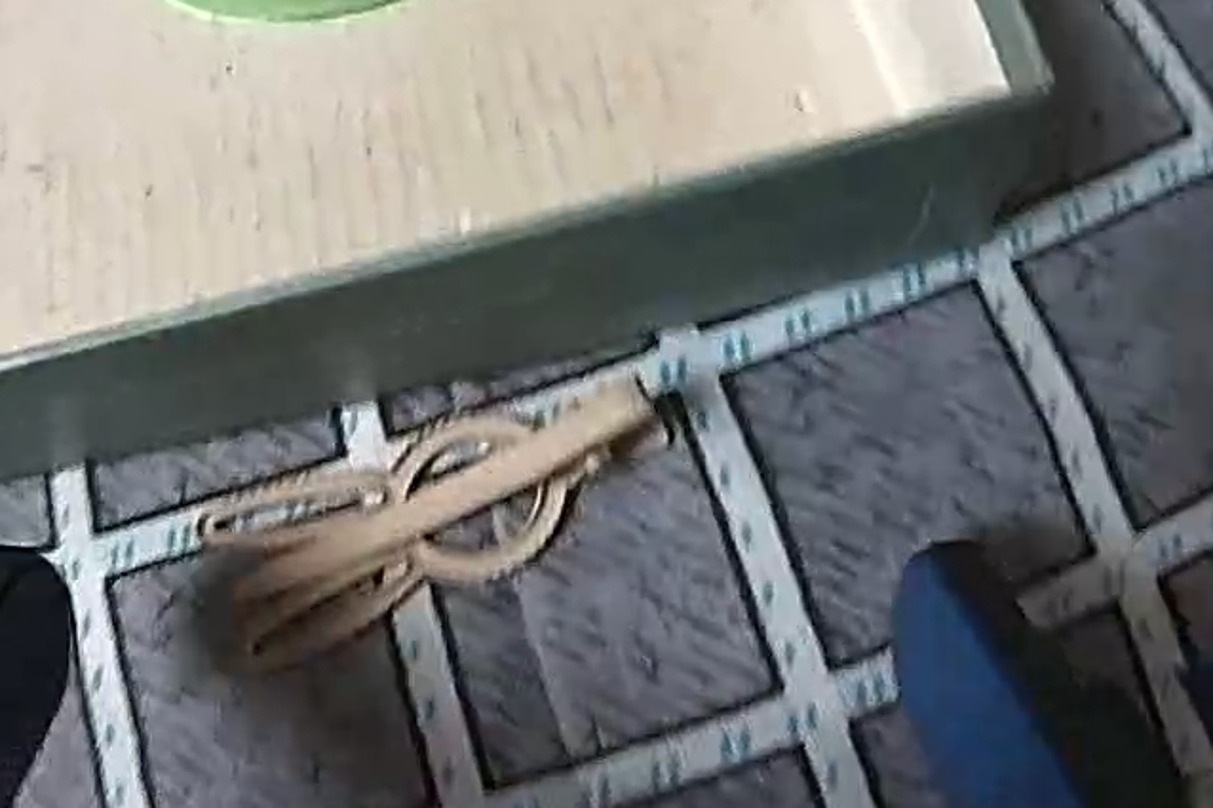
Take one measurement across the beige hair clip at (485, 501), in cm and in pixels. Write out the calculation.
True span ≈ 5.3 cm
Endpoints: (231, 592), (664, 437)
Apparent span = √((664 − 231)² + (592 − 437)²) = 460 px
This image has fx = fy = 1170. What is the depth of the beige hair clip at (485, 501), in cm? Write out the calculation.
Distance from the camera = focal length × true span / apparent span = 1170 × 5.3 / 460 = 13.5 cm
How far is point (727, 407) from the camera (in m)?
0.13
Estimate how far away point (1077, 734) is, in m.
0.08
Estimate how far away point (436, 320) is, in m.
0.12
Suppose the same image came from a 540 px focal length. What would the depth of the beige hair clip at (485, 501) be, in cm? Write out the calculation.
Distance from the camera = focal length × true span / apparent span = 540 × 5.3 / 460 = 6.2 cm
